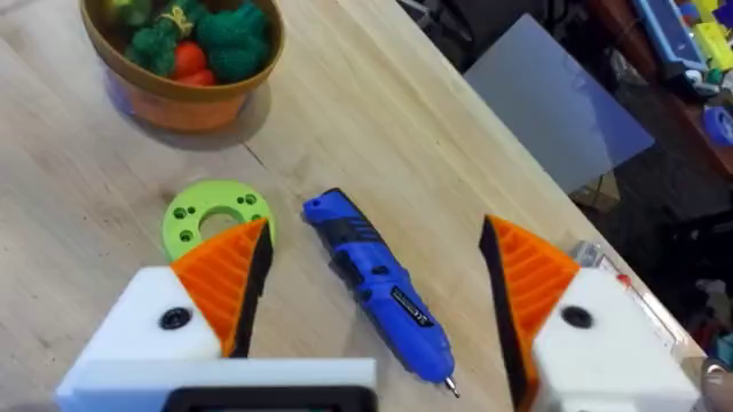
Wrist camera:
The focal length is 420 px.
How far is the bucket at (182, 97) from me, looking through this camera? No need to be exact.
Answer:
12 inches
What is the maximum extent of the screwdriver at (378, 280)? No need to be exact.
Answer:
8 inches
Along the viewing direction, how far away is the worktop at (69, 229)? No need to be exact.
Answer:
12 inches
